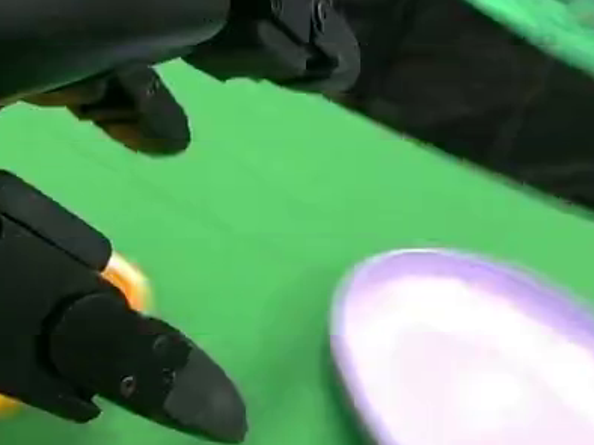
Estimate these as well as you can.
Prompt: how far is point (288, 395) from point (220, 160) in real life
Give it in centimetres. Digits only.
Response: 18.7

Prompt: I'd like the distance from the camera to point (195, 169). Give it in centimetres. Digits only.
Response: 37.7

Prompt: what depth is point (368, 214) at
Give it in centimetres. Digits only.
Response: 41.4

Prompt: Depth of point (220, 160) from the viewer in centimetres? Digits only.
Response: 39.9

